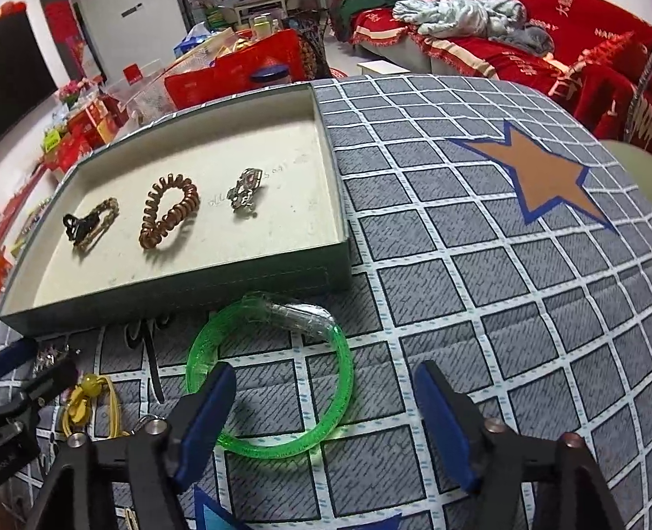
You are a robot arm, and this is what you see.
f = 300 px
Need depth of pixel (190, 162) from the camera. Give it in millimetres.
245 mm.

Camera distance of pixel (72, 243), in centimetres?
It's 21.0 cm away.

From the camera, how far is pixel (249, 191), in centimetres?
About 19.2 cm.

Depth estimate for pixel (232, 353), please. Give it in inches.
Roughly 5.3 in from the viewpoint.

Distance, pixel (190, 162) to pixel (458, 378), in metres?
That's roughly 0.267 m.

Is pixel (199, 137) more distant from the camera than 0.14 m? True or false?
True

